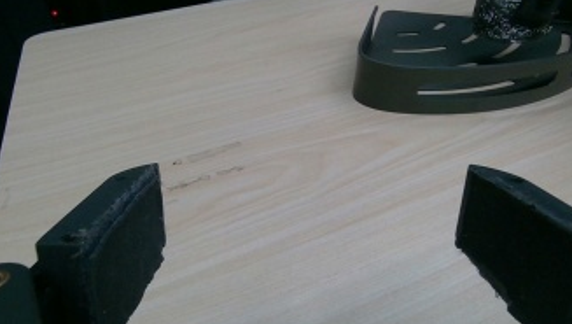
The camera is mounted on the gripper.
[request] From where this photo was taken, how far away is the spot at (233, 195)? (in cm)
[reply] 24.6 centimetres
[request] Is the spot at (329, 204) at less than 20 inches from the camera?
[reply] yes
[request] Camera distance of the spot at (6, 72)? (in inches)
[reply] 44.7 inches
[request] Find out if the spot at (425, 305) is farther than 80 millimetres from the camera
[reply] yes
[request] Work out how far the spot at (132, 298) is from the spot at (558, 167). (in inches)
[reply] 10.9 inches
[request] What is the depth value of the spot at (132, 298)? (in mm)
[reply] 82 millimetres
